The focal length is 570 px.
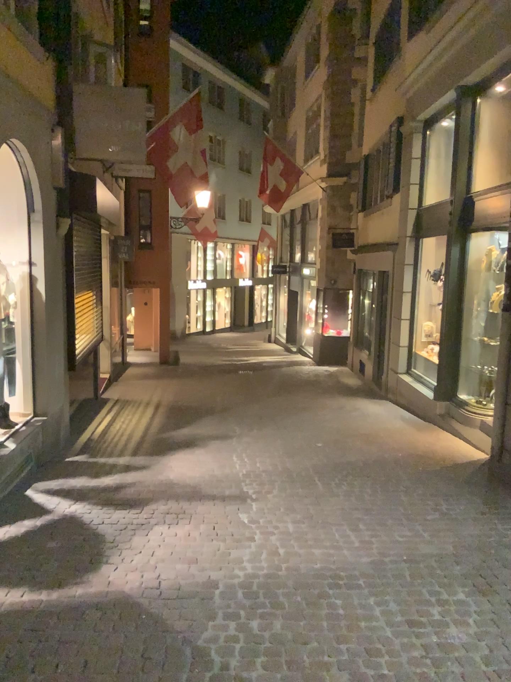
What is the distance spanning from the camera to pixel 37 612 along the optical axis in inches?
113

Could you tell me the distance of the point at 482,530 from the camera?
412cm

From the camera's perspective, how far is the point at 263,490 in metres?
4.86

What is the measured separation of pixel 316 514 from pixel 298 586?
1.16m

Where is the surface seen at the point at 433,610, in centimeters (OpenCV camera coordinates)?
(95, 147, 302)

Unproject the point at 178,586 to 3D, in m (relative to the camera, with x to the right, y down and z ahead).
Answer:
(-0.43, 1.41, 3.18)

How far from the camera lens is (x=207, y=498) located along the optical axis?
4609mm

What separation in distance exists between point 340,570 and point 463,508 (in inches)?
62.5

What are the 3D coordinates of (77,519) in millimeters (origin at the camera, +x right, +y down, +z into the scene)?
(-1267, 1329, 4059)

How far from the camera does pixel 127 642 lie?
8.69 ft

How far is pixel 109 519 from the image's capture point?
4.09 m

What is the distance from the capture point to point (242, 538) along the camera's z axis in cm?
386

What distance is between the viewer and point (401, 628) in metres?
2.84

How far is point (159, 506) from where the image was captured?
4379 millimetres
